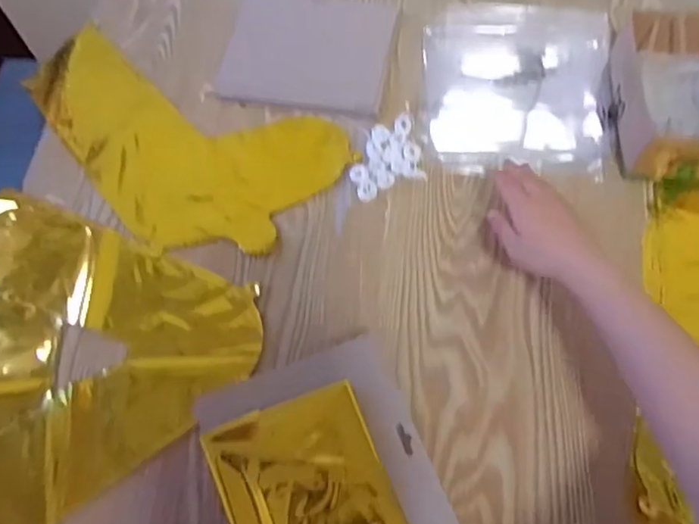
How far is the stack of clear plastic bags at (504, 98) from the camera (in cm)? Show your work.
Edges: (422, 57), (608, 57)
Actual span ~ 21.5 cm
Span in pixels = 608 - 422 = 186 px
Focal length ~ 570 px
Depth = focal length * actual span / span in pixels = 570 * 21.5 / 186 = 65.9 cm
